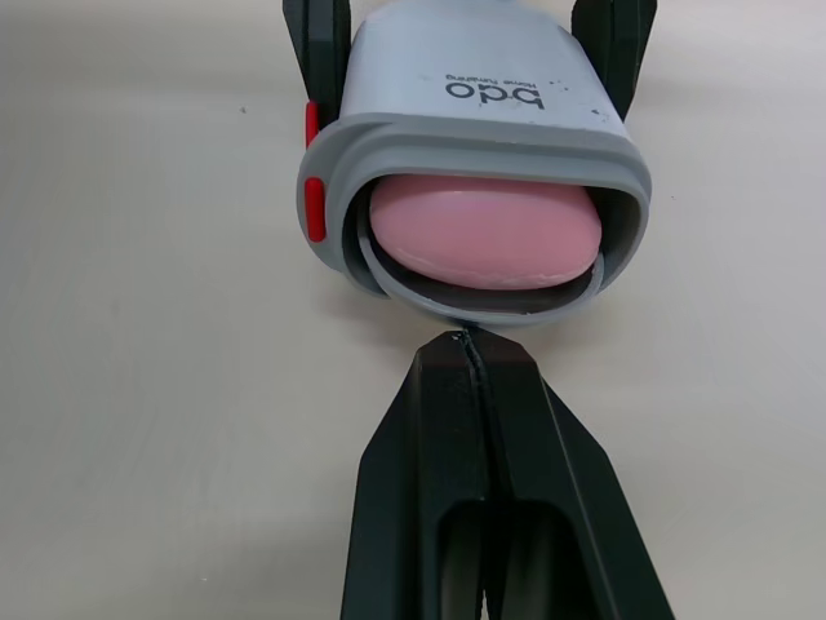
[request] What's the pink soap bar at (485, 231)'s width? In metres, please. Leave out the unit.
[reply] 0.022
[request] Before I go further, how long is the pink soap bar at (485, 231)? In metres, please. Leave out the unit.
[reply] 0.048
[request] what is distance of the pink soap bar at (485, 231) to the camera
In metres, please. Leave out the unit.
[reply] 0.100
